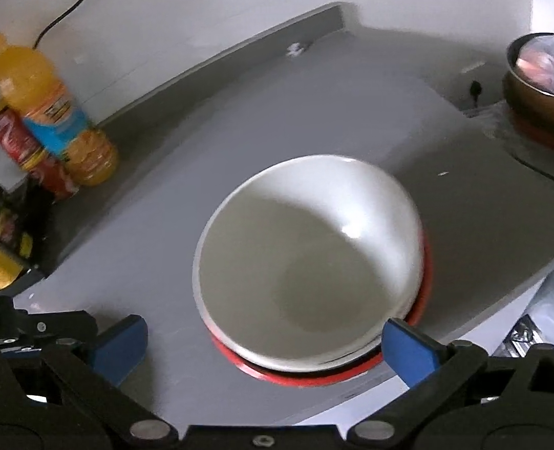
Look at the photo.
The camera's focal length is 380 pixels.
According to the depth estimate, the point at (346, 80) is 47 cm from the camera.
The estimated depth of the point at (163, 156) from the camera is 51 cm.
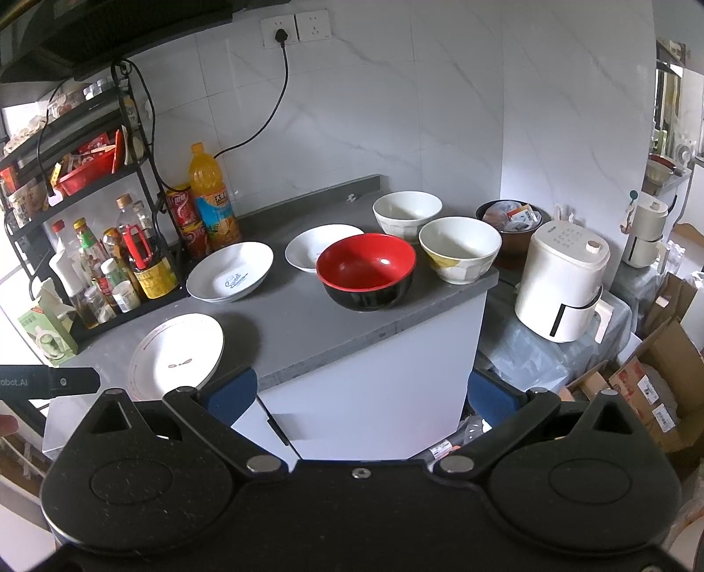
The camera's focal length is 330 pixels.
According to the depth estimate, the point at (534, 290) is 66 cm from the camera.
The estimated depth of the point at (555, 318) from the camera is 63 cm.
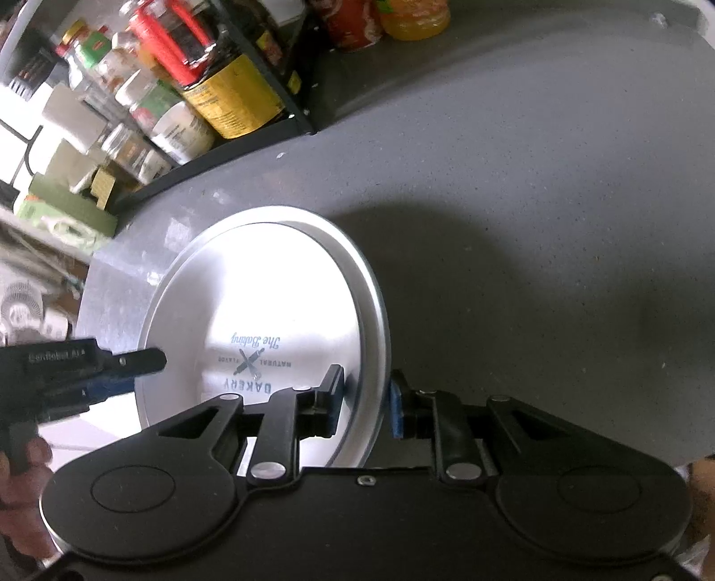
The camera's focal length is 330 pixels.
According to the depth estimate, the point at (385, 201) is 22 cm from the camera.
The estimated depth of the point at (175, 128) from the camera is 26 cm.
